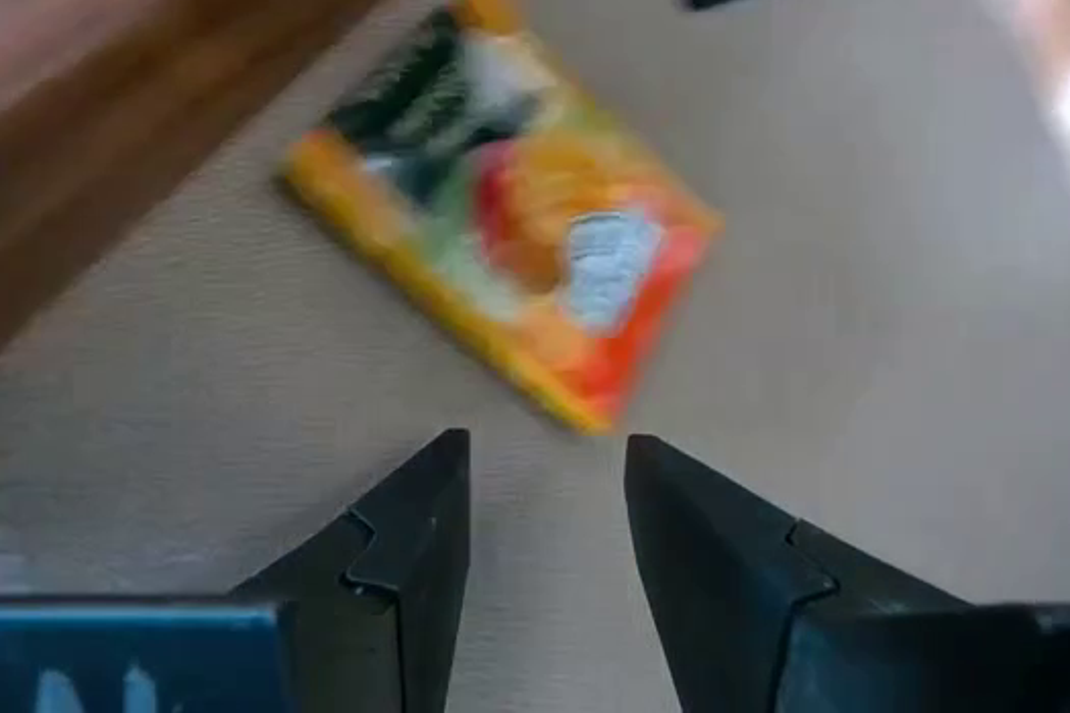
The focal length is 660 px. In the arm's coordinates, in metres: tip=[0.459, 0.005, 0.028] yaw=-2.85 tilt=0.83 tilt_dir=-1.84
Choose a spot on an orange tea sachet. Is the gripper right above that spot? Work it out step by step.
Orange tea sachet: pixel (508, 206)
Going straight down, the gripper lands at: (510, 480)
Offset right in the picture ≈ -0.007 m
Offset up in the picture ≈ 0.051 m
Picture right, in the arm's axes = (cos(yaw), sin(yaw)) = (cos(-2.85), sin(-2.85)) = (-0.958, -0.287)
Picture up, in the arm's axes = (-sin(yaw), cos(yaw)) = (0.287, -0.958)
Move = offset right × picture right + offset up × picture up = -0.007 × (-0.958, -0.287) + 0.051 × (0.287, -0.958) = (0.021, -0.047) m
Goal = tip + move = (0.459, 0.005) + (0.021, -0.047) = (0.480, -0.042) m
Length of the move = √(0.021² + (-0.047)²) = 0.051 m
Lined up (within 0.02 m)? 0.051 ≥ 0.02, so no
